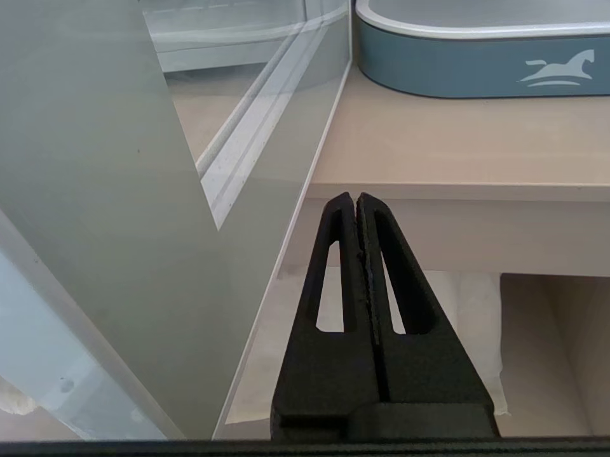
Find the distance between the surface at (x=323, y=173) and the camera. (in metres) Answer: roughly 0.301 metres
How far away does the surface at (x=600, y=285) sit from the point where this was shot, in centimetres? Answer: roughly 57.9 centimetres
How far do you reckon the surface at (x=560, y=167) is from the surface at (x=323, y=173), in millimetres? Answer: roughly 168 millimetres
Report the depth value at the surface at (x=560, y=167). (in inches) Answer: roughly 11.0 inches
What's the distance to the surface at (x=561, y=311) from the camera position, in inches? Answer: roughly 27.6 inches
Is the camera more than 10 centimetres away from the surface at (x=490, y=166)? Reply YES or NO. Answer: YES
